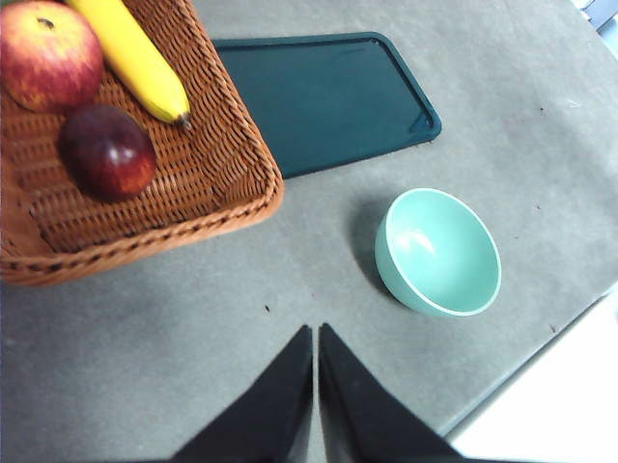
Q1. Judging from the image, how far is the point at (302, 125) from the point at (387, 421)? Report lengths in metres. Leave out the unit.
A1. 0.400

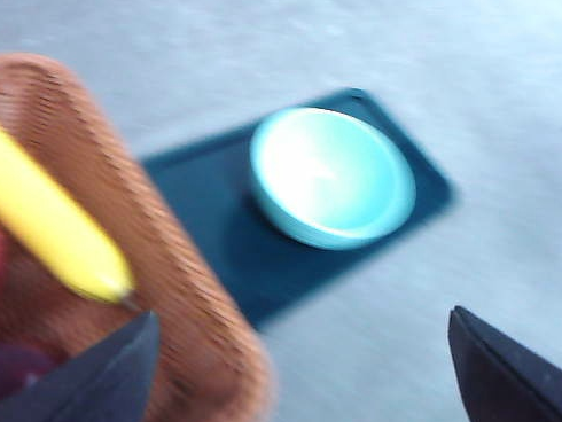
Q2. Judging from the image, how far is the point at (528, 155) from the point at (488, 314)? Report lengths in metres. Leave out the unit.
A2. 0.227

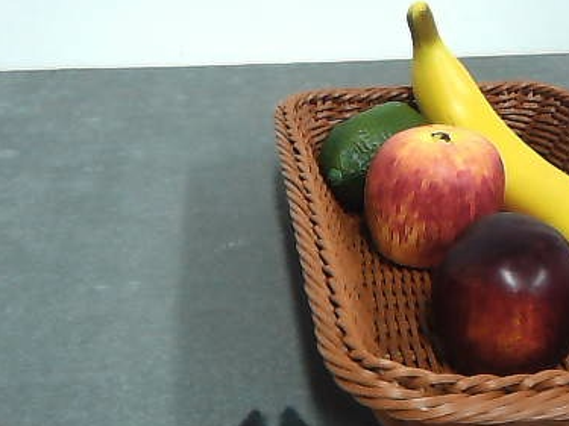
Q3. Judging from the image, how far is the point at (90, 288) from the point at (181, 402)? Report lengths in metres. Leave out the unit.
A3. 0.103

